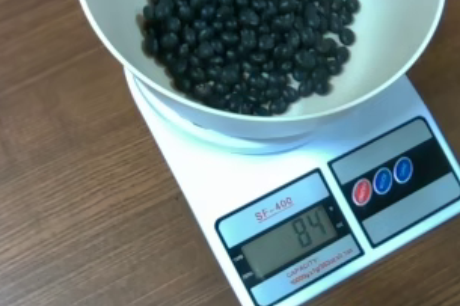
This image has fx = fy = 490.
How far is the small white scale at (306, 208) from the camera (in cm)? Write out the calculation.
True size ≈ 14.9 cm
Edges: (189, 201), (411, 84)
Size in the image = sqrt((411 - 189)^2 + (201 - 84)^2) = 251 px
Distance = focal length * true size / size in the image = 490 * 14.9 / 251 = 29.1 cm
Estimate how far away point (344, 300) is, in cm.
28.5
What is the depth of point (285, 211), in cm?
27.3
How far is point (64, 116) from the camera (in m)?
0.295
